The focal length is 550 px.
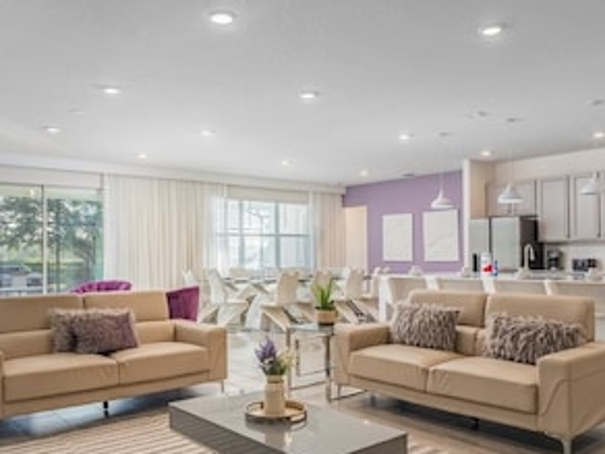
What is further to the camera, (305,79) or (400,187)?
(400,187)

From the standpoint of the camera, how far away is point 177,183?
31.1 ft

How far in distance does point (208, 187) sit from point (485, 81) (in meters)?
5.97

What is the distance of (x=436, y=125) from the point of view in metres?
6.56

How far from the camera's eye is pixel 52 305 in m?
4.31

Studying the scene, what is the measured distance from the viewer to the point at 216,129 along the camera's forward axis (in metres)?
6.49

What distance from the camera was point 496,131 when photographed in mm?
6991

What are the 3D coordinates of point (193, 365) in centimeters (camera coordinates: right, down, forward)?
(-87, 110, 429)

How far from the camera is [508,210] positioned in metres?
9.19

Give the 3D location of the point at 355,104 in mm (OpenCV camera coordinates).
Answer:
(509, -1193, 5593)

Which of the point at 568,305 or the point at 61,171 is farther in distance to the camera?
the point at 61,171

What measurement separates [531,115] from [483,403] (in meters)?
3.84

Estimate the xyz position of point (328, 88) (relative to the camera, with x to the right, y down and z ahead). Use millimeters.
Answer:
(218, -1220, 5027)

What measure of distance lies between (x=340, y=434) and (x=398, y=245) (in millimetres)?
8875

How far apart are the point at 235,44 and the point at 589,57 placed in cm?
270

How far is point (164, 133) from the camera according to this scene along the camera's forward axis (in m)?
6.68

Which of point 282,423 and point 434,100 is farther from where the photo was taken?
point 434,100

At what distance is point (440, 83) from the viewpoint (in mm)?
4988

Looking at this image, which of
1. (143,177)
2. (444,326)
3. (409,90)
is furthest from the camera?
(143,177)

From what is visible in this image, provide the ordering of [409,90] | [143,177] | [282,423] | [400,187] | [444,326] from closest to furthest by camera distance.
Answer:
[282,423] → [444,326] → [409,90] → [143,177] → [400,187]

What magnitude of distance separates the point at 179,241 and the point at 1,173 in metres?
2.90

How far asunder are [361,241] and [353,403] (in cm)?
774

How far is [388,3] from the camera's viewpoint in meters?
3.37
